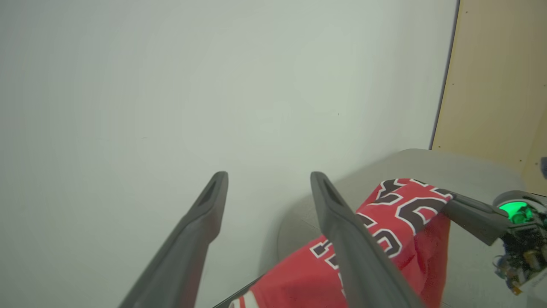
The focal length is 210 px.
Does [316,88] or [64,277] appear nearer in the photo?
[64,277]

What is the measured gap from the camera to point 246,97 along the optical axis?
1.756ft

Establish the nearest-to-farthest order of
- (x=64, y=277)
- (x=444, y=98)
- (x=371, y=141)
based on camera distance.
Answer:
(x=64, y=277) → (x=371, y=141) → (x=444, y=98)

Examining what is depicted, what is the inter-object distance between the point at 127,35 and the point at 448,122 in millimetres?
2010

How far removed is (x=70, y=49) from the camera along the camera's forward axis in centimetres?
31.4

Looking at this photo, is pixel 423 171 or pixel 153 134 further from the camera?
pixel 423 171

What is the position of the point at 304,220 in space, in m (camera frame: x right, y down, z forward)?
(0.090, 0.212, 0.611)

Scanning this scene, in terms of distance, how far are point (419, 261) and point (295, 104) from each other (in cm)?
51.9

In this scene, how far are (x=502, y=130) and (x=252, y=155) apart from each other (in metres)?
1.791

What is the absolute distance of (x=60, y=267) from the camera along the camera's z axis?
366 mm

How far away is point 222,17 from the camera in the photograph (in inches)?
17.71

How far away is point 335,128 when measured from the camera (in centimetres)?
80.0

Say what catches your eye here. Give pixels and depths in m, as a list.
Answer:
- jersey [406, 214]: 0.181 m

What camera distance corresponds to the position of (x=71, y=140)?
0.342 metres

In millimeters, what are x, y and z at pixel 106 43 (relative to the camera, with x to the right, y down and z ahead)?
(-286, -179, 341)

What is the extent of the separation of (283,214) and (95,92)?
0.610 metres

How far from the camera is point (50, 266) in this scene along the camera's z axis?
35.5 centimetres

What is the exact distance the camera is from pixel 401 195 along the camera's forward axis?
0.656 ft
